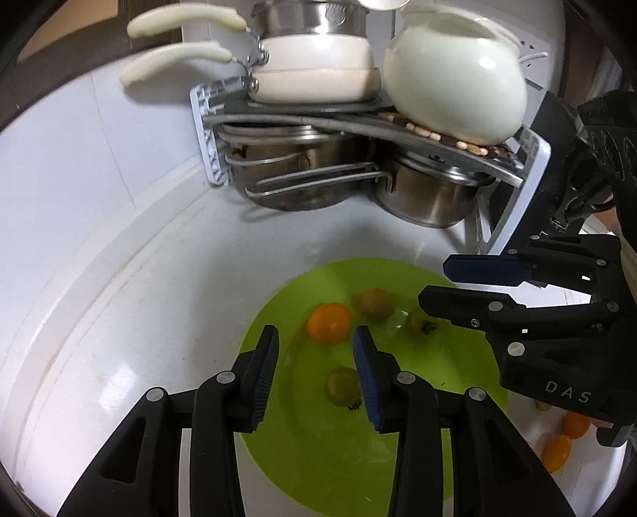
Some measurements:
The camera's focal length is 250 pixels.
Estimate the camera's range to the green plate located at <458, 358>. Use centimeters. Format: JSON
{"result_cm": 17.4}

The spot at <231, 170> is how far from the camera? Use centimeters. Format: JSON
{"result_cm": 34.1}

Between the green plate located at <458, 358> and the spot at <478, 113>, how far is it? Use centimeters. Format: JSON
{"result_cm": 20.9}

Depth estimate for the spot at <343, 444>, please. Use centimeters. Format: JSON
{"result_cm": 13.8}

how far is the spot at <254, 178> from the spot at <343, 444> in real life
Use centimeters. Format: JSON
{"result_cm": 27.5}

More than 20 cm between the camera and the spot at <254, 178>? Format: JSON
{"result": true}

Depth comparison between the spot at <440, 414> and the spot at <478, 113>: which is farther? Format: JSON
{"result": "spot at <478, 113>"}

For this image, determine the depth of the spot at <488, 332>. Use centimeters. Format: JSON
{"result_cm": 8.1}

